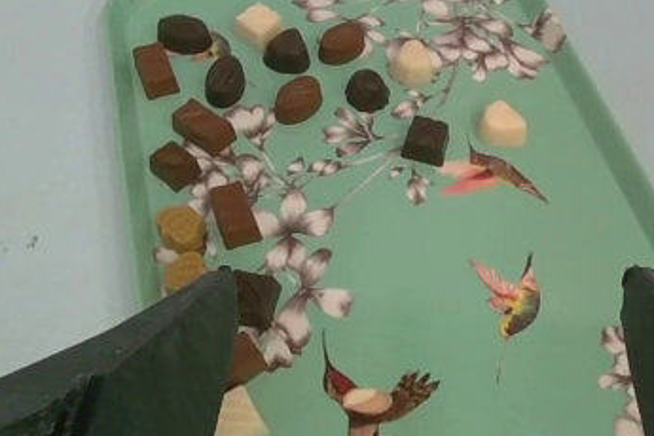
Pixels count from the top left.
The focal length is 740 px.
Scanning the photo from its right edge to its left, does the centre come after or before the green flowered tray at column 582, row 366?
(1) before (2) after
2

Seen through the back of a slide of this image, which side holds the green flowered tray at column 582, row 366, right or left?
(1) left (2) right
1

